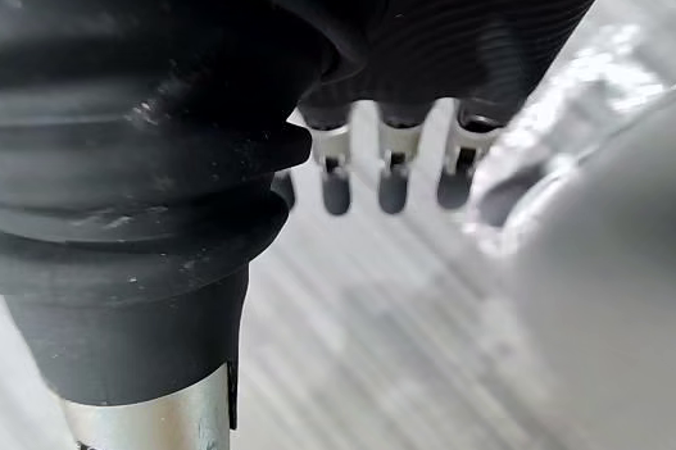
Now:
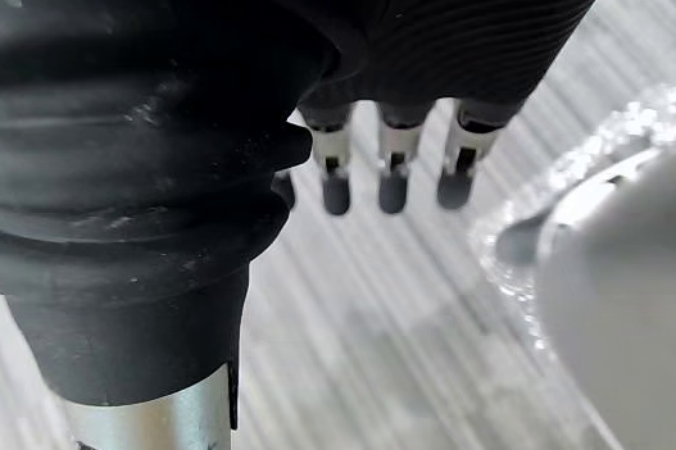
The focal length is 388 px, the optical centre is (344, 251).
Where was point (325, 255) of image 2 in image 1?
[315, 248]
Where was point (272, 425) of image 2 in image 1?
[295, 418]
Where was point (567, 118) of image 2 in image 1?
hidden
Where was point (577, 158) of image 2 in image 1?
[548, 109]
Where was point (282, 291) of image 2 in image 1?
[280, 291]
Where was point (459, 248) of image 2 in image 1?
[446, 219]
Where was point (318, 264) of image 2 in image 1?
[310, 258]
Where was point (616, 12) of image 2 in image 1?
out of view
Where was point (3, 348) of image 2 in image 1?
[13, 392]
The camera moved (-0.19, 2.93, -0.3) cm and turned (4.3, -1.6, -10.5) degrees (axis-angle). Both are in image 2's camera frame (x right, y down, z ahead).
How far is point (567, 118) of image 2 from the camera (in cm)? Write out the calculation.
Same point in image 1: hidden, so can't triangulate
Depth by eye ≈ 54.6 cm
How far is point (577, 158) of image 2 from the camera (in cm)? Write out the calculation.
Same point in image 1: (548, 109)
Lens distortion: small
Corrected for the turn = (548, 109) rotated by (-4.3, 1.6, 10.5) degrees = (577, 179)
Parallax in y = 179 - 158 = 21 px
Pixels from centre = 179 - 251 = -72 px
Depth = (focal length × move down - pixels from centre × move ahead) / parallax = (388 × 2.93 - (-72) × (-0.3)) / 21 = (1136.84 - 21.6) / 21 = 1115.24 / 21 = 53.1 cm
